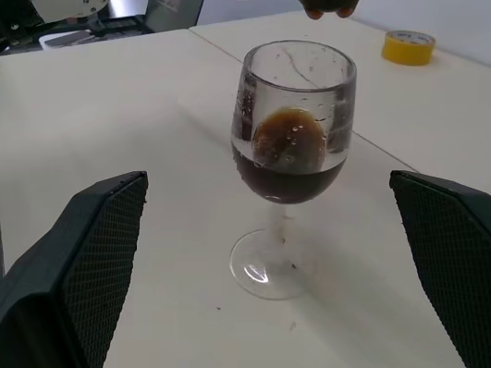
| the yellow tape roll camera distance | 62 cm |
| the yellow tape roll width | 8 cm |
